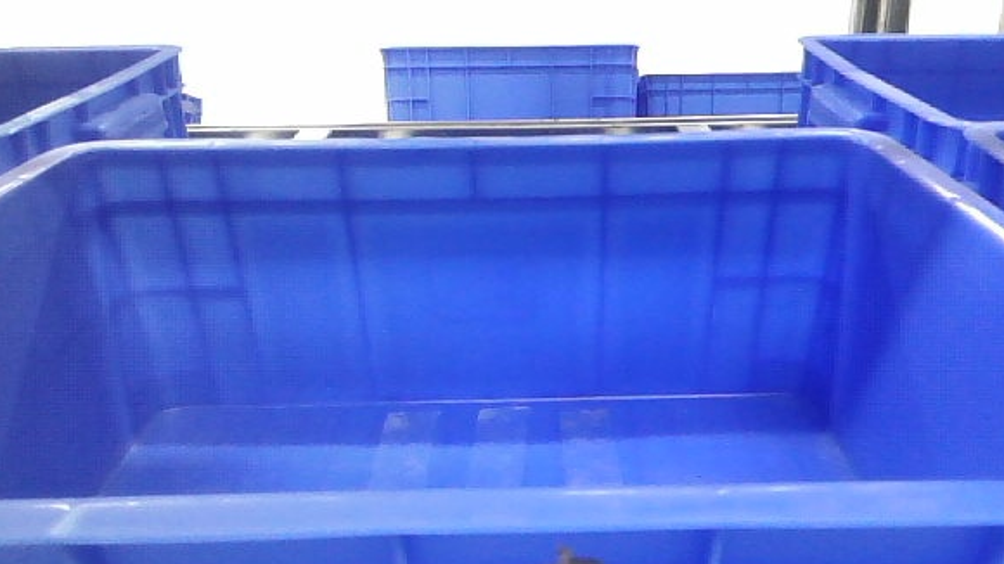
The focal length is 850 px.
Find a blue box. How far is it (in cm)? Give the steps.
Pixel: (466, 82)
Opposite edges: (387, 84), (636, 81)
Size in the image = √((636 − 387)² + (84 − 81)²) = 249 px
Actual size ≈ 39.4 cm
Distance from the camera = focal length × actual size / size in the image = 850 × 39.4 / 249 = 134.5 cm
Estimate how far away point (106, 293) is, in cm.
46.3
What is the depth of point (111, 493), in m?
0.448
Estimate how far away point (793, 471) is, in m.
0.461
